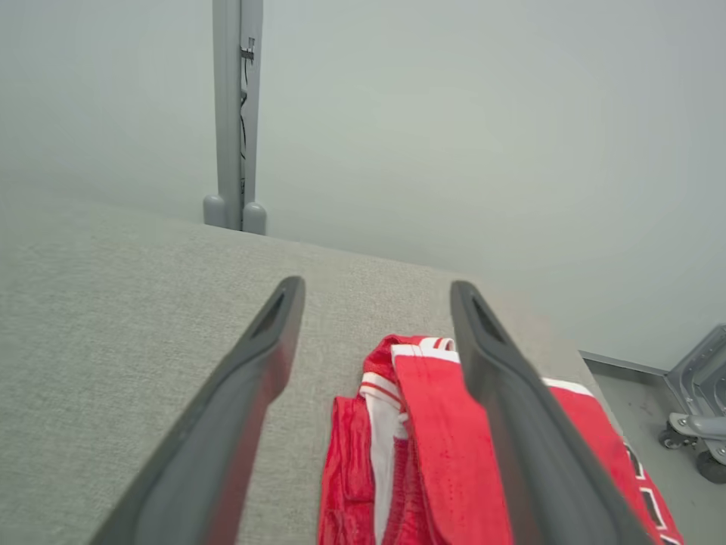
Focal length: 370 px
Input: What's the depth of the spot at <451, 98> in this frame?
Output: About 538mm from the camera.
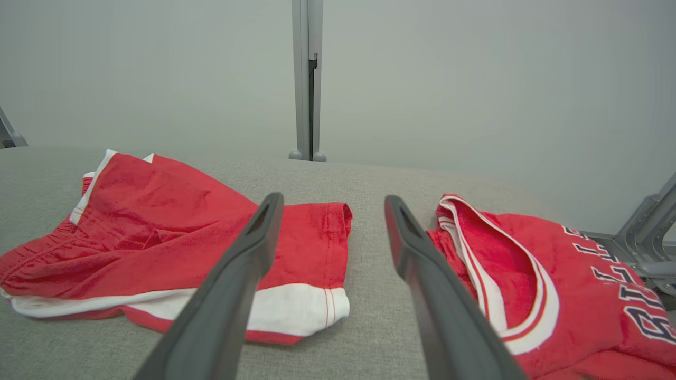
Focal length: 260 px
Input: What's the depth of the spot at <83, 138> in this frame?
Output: About 790mm from the camera.
